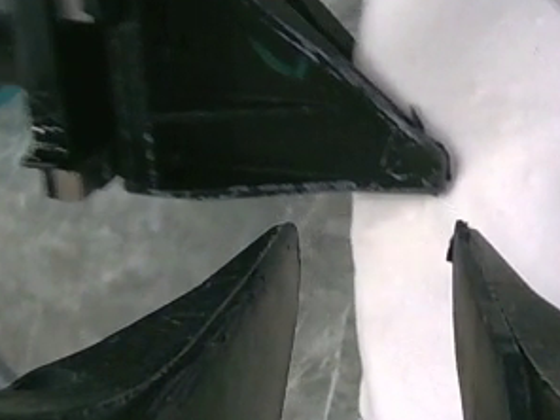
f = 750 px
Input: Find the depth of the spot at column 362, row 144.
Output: 19.7 centimeters
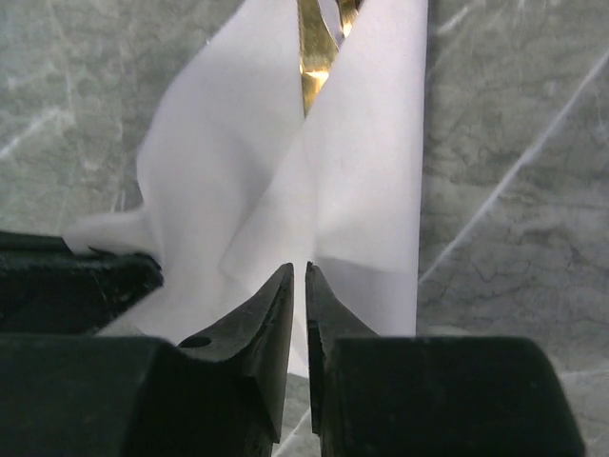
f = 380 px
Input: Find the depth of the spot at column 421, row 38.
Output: 13.4 centimeters
